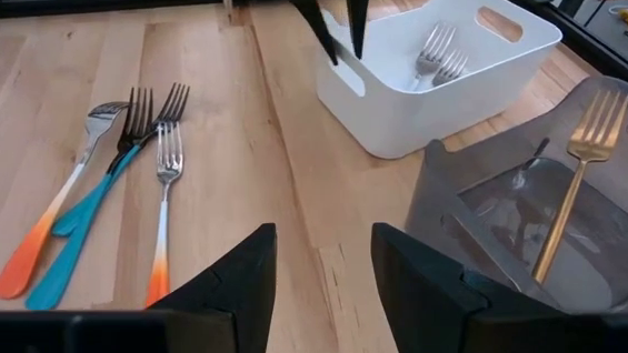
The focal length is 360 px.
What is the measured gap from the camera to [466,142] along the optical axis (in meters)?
0.345

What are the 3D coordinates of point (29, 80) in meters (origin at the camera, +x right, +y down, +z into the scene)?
(-0.304, -0.103, 0.365)

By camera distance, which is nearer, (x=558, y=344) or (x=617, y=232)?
(x=558, y=344)

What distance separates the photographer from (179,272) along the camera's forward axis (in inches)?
9.70

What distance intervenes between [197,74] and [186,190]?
0.160 metres

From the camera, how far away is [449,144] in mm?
344

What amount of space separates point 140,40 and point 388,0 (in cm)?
35.0

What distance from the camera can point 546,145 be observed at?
12.28 inches

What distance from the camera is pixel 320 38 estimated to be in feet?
0.927

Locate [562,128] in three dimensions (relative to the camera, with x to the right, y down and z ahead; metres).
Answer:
(0.200, -0.039, 0.299)

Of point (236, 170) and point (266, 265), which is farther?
point (236, 170)

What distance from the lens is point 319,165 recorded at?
0.318 metres

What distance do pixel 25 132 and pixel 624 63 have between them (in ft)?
2.068

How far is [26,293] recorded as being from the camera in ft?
0.748

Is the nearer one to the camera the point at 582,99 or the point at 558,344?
the point at 558,344

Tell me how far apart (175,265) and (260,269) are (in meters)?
0.199

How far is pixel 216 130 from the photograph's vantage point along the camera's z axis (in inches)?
13.29
